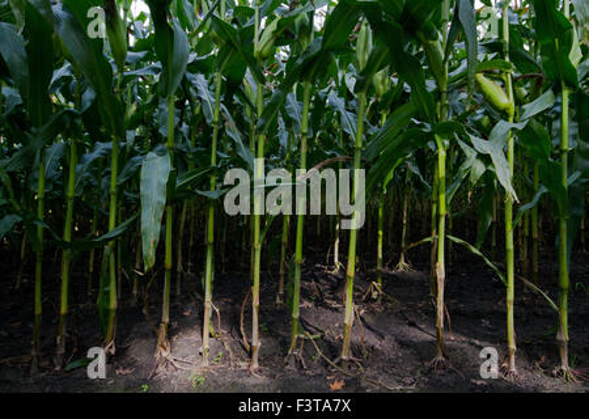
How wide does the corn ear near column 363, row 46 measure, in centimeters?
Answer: 4.8 cm or so.
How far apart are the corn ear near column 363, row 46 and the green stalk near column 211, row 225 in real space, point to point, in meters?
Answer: ~0.798 m
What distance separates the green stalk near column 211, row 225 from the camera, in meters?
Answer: It's roughly 1.522 m from the lens.
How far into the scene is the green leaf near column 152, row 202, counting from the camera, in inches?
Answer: 45.7 in.
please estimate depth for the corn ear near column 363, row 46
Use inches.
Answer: About 57.3 in from the camera.
